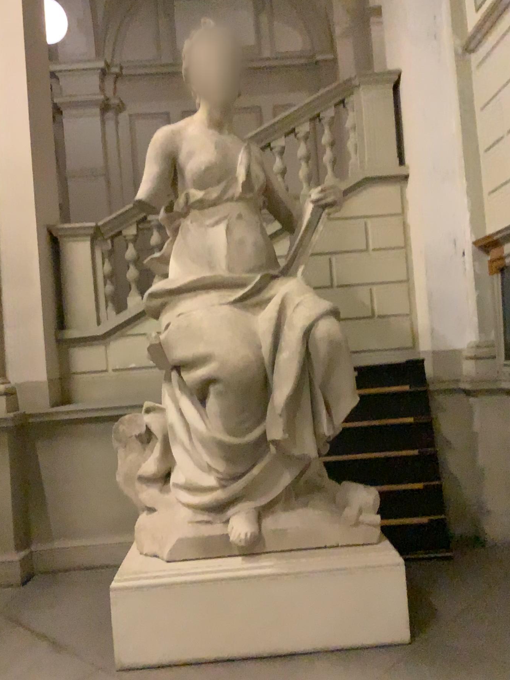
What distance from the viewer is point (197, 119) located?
3.81 metres

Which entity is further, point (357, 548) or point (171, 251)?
point (171, 251)

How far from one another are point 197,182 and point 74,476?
105 inches

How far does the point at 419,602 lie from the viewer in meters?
3.79

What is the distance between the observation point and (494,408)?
477 centimetres

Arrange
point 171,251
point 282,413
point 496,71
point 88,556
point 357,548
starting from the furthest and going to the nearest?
point 88,556
point 496,71
point 171,251
point 357,548
point 282,413

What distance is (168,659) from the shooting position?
10.7ft

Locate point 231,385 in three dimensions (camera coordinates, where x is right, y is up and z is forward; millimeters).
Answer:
(-120, -233, 3135)

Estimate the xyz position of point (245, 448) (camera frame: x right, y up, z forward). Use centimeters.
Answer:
(-5, -58, 327)

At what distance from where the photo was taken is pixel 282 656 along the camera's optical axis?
129 inches

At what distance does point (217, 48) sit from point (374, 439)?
3013 mm

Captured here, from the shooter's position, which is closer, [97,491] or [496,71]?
[496,71]

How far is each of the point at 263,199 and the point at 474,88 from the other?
201 centimetres

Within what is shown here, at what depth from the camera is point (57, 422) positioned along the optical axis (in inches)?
194

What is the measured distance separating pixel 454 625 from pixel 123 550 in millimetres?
2595

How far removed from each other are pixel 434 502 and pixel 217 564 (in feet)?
7.04

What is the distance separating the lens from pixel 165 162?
145 inches

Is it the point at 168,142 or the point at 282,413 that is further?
the point at 168,142

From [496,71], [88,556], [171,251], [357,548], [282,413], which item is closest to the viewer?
[282,413]

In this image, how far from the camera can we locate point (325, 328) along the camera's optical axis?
3.21 meters

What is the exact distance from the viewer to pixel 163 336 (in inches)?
134

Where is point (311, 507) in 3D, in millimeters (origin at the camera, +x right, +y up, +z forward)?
(327, -973, 3539)

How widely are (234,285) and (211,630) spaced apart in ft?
6.20
